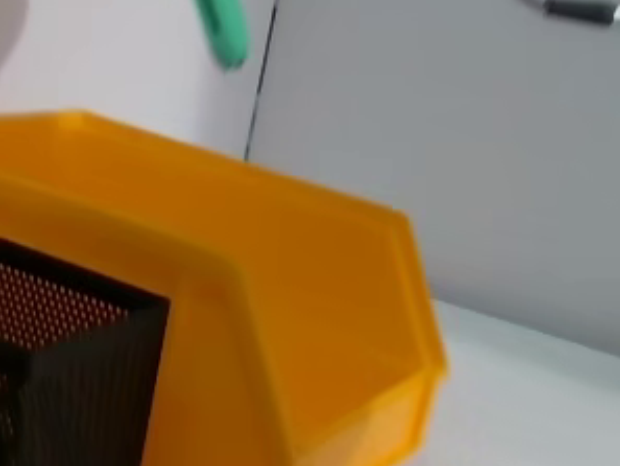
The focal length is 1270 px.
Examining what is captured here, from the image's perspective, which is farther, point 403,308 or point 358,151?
point 358,151

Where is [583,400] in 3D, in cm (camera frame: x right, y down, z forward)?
(15.2, 9.3, 70.7)

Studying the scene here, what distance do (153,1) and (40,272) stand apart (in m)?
0.323

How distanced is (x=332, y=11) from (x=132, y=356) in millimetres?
509

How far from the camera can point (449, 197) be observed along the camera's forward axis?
2.777 feet

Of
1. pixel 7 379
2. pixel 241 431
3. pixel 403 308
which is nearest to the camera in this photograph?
pixel 7 379

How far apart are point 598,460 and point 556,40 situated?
29.6 centimetres

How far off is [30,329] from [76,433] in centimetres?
5.8

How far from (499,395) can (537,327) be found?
0.158 meters

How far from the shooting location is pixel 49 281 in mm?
417

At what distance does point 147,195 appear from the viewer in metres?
0.576

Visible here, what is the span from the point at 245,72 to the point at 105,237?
42.5 cm

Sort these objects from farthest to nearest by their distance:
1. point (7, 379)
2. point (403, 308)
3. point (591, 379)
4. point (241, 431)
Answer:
point (591, 379)
point (403, 308)
point (241, 431)
point (7, 379)

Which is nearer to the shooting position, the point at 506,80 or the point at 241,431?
the point at 241,431

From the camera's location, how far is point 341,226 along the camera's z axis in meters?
0.539

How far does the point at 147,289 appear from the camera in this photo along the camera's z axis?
40.5 cm

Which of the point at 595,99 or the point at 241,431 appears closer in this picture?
the point at 241,431

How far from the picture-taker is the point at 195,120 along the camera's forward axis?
0.800 metres

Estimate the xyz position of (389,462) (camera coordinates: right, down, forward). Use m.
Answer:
(0.032, 0.091, 0.508)

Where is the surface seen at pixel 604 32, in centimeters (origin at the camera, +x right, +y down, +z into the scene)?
(18.6, -12.7, 79.4)

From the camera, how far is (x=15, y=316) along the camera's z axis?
420 mm

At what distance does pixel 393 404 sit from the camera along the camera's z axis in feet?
1.631

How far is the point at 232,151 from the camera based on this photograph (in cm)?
86.8
